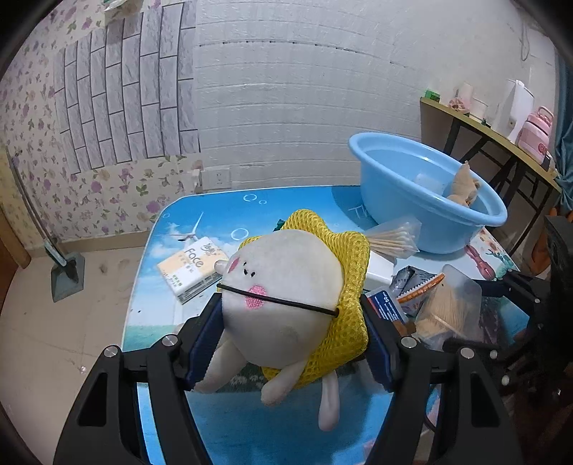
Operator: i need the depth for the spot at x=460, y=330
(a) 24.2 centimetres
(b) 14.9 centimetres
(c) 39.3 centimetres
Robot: (b) 14.9 centimetres
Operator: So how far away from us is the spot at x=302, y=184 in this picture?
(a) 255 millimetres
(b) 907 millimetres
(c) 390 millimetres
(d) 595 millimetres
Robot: (b) 907 millimetres
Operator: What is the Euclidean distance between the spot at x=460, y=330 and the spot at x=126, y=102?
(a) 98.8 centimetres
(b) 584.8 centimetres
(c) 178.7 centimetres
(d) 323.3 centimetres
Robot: (a) 98.8 centimetres
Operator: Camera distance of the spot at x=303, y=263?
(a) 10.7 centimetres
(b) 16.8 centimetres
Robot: (a) 10.7 centimetres
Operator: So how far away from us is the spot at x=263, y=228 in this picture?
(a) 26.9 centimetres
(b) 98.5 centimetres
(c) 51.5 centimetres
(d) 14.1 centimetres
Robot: (a) 26.9 centimetres
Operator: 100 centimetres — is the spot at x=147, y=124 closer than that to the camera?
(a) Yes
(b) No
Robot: (a) Yes
